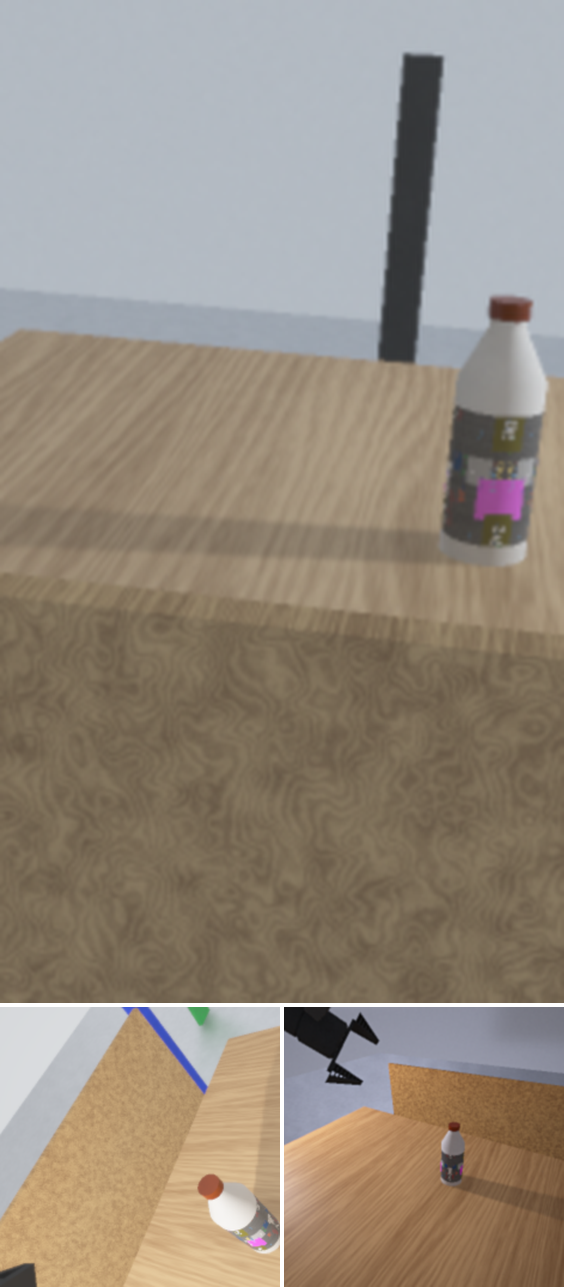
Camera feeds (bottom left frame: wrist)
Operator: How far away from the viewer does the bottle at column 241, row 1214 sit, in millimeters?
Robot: 345
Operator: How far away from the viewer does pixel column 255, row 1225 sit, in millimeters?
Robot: 364
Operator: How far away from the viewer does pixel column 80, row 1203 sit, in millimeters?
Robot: 817
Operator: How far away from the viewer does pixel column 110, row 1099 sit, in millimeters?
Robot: 880
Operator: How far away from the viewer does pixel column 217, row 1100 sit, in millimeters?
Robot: 720
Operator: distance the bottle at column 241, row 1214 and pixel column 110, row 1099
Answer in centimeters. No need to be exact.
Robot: 61
